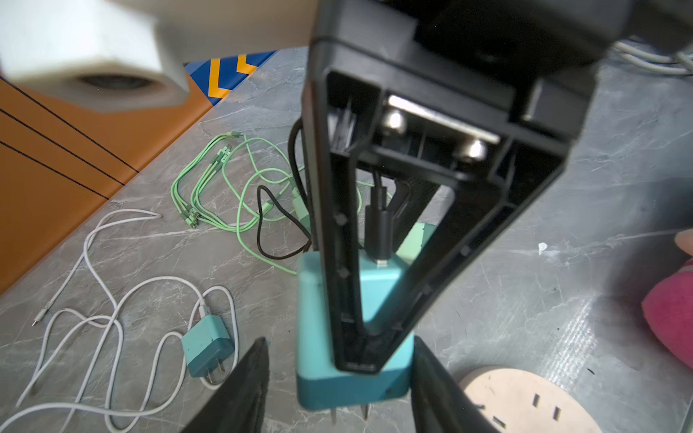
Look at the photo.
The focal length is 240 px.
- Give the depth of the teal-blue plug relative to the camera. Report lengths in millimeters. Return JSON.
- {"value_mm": 260}
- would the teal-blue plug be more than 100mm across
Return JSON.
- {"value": false}
